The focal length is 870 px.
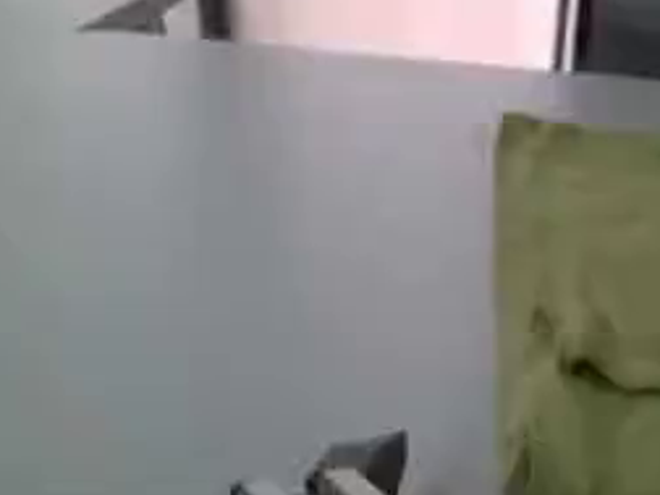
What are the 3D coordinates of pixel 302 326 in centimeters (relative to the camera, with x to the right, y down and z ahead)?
(-0.8, 2.7, 30.4)

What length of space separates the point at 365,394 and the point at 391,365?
1.7cm

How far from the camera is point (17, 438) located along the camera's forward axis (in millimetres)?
262

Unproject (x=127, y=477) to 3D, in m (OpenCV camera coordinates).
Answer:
(-0.051, 0.061, 0.245)

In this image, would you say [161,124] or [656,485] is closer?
[656,485]

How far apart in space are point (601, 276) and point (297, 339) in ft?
0.39

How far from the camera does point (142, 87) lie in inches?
20.47

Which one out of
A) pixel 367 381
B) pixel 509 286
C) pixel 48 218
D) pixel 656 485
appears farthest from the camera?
pixel 48 218

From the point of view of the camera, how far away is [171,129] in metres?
0.46

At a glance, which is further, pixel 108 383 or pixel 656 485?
pixel 108 383

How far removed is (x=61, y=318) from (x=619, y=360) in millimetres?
186

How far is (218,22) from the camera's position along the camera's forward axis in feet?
5.85

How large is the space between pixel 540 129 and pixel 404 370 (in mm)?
212

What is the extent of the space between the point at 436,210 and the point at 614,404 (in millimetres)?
145

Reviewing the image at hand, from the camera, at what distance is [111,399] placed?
27.4 centimetres

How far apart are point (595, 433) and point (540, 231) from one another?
0.424ft

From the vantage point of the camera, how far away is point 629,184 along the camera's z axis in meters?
0.39

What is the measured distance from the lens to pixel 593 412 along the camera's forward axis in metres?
0.25

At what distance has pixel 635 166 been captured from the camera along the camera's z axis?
41.1cm

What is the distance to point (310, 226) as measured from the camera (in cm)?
36.8

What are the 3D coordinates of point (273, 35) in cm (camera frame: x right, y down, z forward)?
(-10.1, -42.1, 177.7)

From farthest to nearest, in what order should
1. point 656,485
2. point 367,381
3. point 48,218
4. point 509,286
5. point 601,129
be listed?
point 601,129 → point 48,218 → point 509,286 → point 367,381 → point 656,485
